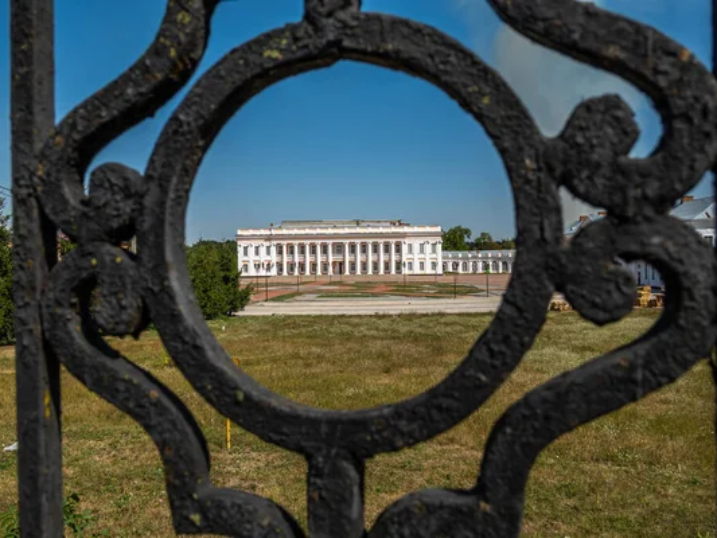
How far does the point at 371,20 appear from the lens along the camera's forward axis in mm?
1110

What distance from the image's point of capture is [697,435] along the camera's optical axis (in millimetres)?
6884

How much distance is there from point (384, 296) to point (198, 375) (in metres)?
33.2

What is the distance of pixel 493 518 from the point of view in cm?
108

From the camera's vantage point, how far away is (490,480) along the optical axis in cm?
108

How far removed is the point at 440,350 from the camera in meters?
13.4

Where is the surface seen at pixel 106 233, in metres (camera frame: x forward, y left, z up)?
(1.22, 0.53, 0.08)

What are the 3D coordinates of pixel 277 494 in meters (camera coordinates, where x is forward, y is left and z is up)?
(5.38, 0.75, -2.09)

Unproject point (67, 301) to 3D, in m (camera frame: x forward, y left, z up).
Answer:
(1.26, 0.64, -0.07)

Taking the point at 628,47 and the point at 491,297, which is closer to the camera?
the point at 628,47

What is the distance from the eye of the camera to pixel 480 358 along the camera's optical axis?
42.3 inches

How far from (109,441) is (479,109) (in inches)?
278

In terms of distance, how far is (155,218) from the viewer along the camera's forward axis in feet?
3.89

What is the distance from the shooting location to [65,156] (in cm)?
126

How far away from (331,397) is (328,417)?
25.8 feet

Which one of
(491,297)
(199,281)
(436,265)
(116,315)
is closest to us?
(116,315)

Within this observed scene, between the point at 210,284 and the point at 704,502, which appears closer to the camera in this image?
the point at 704,502

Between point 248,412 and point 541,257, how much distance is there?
0.64m

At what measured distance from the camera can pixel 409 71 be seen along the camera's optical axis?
115 centimetres

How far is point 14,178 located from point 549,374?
33.9 ft

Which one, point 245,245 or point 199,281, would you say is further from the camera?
point 245,245

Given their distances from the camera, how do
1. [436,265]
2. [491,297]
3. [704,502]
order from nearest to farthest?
1. [704,502]
2. [491,297]
3. [436,265]

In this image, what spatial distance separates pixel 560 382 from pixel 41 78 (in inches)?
50.7
